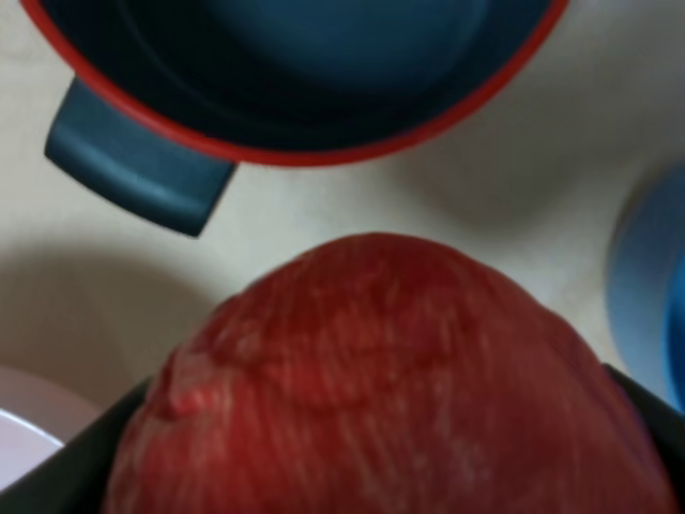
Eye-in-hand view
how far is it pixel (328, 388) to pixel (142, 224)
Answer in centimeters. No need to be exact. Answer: 17 cm.
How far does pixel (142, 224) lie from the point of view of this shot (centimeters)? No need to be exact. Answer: 23 cm.
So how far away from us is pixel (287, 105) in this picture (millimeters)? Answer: 221 mm.
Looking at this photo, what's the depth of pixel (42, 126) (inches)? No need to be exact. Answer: 9 in.
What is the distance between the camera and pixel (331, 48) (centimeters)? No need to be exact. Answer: 22 cm.
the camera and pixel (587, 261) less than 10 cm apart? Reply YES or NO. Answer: NO.
